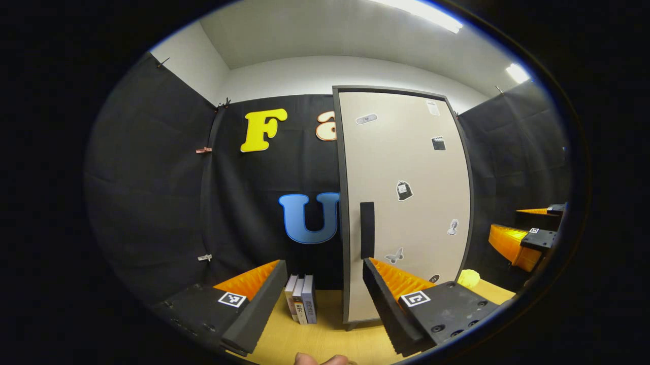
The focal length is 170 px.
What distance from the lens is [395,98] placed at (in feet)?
1.273

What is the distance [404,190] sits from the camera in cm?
34.9

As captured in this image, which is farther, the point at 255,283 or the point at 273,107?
the point at 273,107

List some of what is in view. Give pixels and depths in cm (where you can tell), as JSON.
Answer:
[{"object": "tall beige cabinet", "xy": [406, 167], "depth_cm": 35.5}, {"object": "table", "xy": [325, 339]}, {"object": "dark vertical handle", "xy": [366, 230], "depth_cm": 33.1}]

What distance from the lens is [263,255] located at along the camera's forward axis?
78.9 centimetres

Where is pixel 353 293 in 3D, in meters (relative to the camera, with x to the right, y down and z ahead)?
(0.079, 0.328, 0.330)

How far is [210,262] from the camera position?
693mm

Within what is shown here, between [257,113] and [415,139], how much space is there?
2.989 feet

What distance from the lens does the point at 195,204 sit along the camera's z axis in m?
0.705

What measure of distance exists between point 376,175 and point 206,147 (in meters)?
1.016

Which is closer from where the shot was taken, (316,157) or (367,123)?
(367,123)

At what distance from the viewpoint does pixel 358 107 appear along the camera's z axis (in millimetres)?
393

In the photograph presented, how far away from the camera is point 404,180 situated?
0.352 m

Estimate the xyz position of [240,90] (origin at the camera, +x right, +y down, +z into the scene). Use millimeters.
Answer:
(-633, -809, 920)

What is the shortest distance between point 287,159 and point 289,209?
0.299m

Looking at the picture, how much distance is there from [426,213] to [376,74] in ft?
3.934

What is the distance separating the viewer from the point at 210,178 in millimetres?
796

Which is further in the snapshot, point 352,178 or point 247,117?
point 247,117
